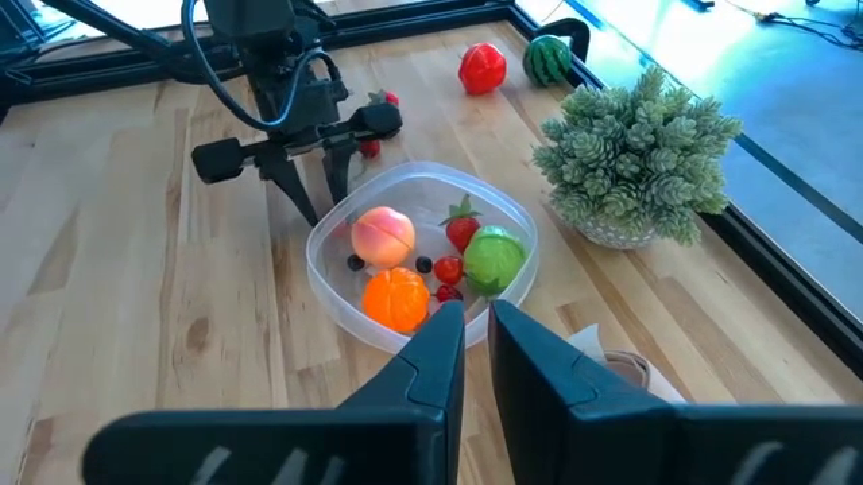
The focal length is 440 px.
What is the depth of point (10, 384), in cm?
34.7
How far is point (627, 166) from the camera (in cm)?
34.0
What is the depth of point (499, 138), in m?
0.56
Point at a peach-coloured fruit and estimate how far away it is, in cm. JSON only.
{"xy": [384, 236], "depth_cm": 39.3}
